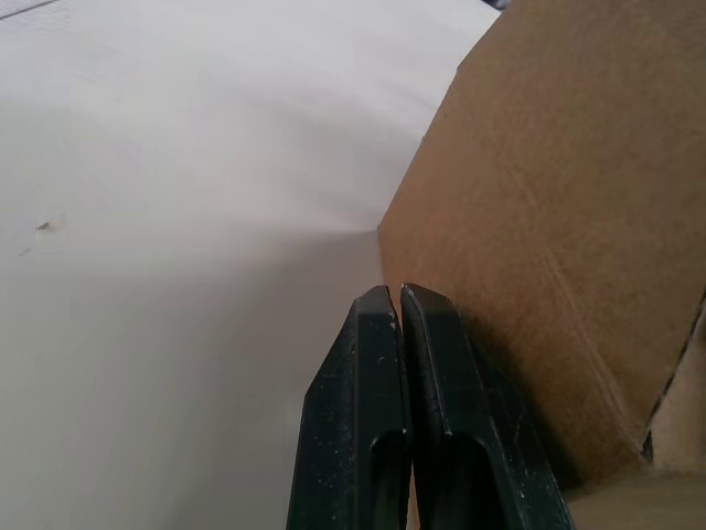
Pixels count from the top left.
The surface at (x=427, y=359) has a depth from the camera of 2.6 inches.
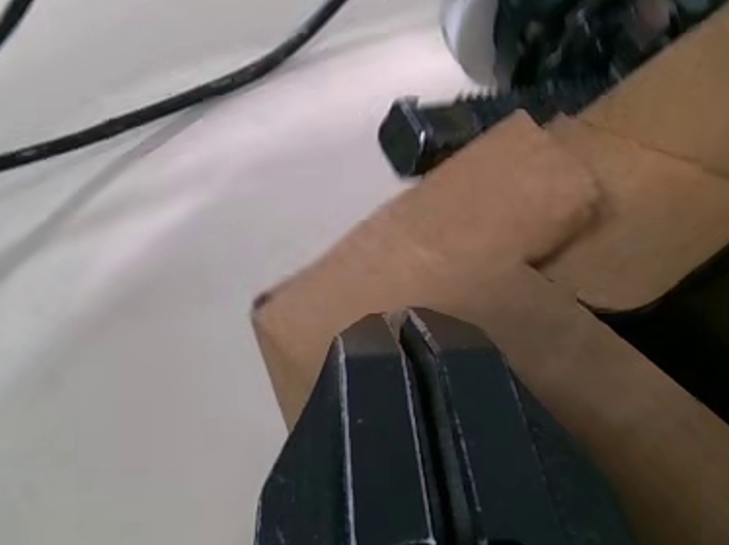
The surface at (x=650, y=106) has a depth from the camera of 4.6 inches.
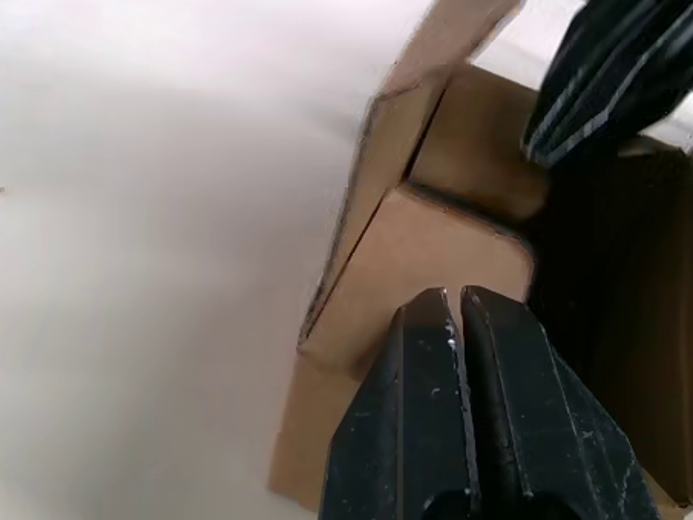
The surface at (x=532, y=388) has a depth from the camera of 2.5 inches.
